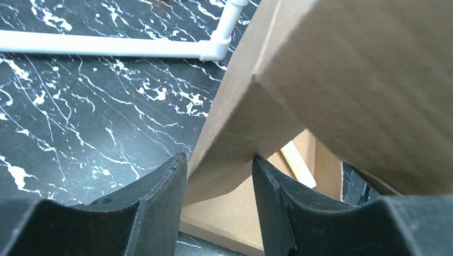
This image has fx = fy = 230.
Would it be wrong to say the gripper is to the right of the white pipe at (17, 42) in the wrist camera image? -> no
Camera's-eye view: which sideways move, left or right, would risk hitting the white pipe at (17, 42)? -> left
